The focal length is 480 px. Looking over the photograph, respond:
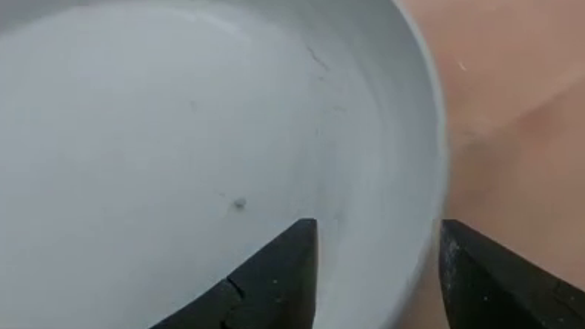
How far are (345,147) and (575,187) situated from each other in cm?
7.7

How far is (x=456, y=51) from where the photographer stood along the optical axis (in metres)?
0.175

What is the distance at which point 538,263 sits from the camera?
139 mm

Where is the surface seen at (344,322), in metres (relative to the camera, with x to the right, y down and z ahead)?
(0.014, 0.042, 0.128)

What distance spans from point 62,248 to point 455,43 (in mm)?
149

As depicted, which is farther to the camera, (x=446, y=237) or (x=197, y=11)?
(x=197, y=11)

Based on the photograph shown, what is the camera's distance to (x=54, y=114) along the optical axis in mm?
167

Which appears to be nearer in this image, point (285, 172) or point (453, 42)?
point (285, 172)

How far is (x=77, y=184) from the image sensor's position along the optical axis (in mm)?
156

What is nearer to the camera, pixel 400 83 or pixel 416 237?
pixel 416 237

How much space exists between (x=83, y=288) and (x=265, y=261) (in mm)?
82

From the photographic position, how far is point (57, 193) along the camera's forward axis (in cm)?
15.4

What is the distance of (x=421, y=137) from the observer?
0.475 feet

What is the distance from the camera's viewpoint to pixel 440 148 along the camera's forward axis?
141 millimetres

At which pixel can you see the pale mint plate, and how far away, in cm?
(131, 123), 16.4 cm

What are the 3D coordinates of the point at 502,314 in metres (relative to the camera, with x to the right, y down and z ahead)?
(0.032, 0.023, 0.071)

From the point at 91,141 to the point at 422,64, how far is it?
0.363ft

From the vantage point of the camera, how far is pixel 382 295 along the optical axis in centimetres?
12.9
